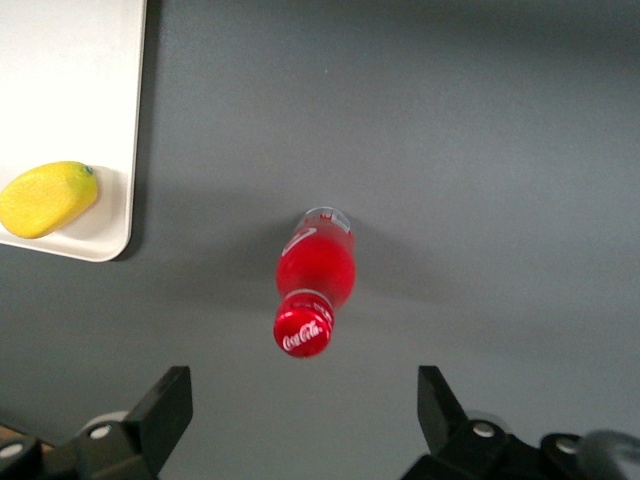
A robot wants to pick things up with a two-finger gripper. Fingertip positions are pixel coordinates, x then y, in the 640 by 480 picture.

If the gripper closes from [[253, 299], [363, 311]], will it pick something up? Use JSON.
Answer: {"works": true}

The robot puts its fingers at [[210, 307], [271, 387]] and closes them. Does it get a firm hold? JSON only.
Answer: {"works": false, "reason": "misses"}

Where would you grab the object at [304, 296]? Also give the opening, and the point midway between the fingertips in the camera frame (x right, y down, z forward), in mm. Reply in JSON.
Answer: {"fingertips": [[262, 297], [353, 313]], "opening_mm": 49, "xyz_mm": [-9, 34, 205]}

